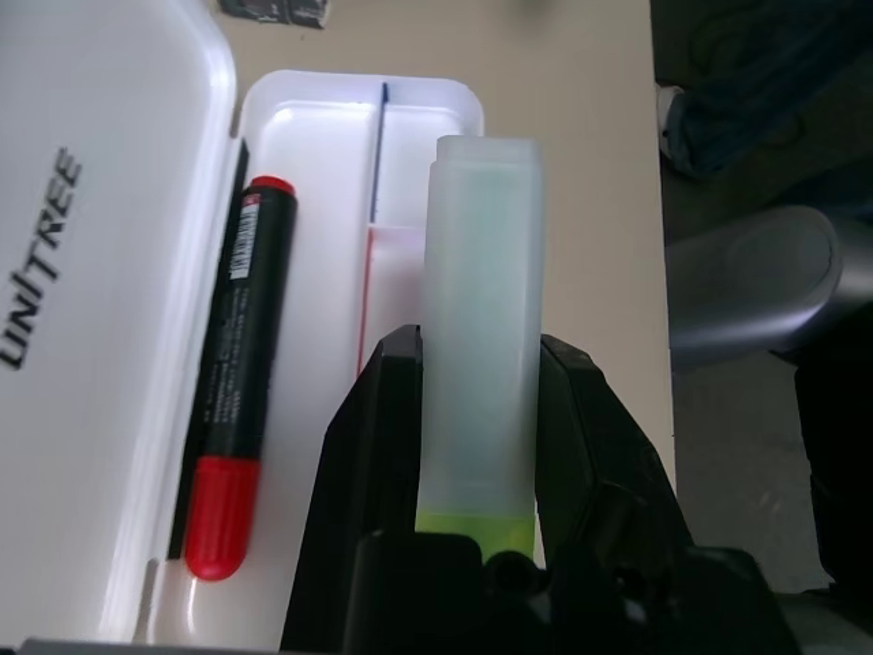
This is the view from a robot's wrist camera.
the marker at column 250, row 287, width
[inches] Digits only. 0.8
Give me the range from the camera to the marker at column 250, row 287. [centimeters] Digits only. 17.1
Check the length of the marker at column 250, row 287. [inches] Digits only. 5.0
